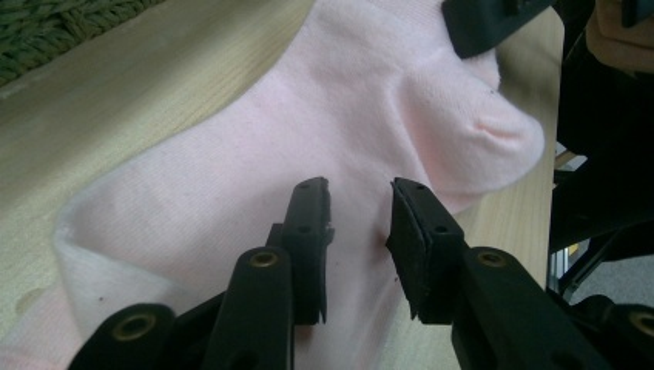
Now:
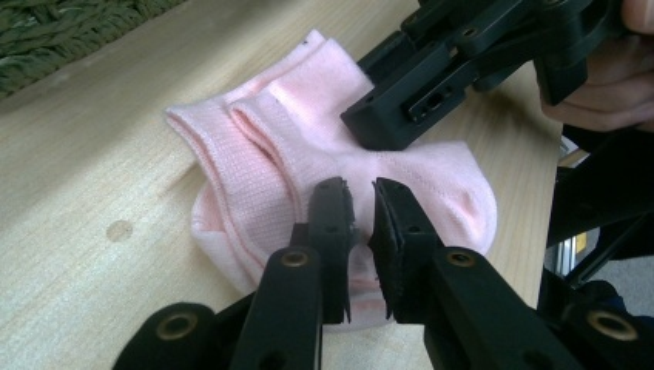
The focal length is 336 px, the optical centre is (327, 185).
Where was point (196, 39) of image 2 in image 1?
[145, 61]
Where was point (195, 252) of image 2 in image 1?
hidden
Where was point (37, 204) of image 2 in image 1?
out of view
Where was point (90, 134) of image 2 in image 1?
[1, 182]
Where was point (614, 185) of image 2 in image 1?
[611, 194]
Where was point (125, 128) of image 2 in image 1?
[50, 172]
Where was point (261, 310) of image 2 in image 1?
on the gripper
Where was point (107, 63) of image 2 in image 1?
[30, 94]
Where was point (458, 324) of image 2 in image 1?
on the gripper
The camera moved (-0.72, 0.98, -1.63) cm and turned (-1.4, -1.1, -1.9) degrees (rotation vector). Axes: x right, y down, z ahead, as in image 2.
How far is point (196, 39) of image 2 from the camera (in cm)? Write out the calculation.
Match in image 1: (145, 61)
Lens distortion: small
Without the rotation = (145, 61) rotated by (1.4, 1.1, 1.9) degrees = (156, 47)
Shift in x = 156 - 196 = -40 px
Pixels from centre = 156 - 327 = -171 px
Depth = (focal length * move right - pixels from centre * move ahead) / shift = (336 * (-0.72) - (-171) * (-1.63)) / (-40) = (-241.92 - 278.73) / (-40) = -520.65 / (-40) = 13.0 cm
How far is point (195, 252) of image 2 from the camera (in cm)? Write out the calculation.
Match in image 1: hidden, so can't triangulate
Depth ~ 9.6 cm
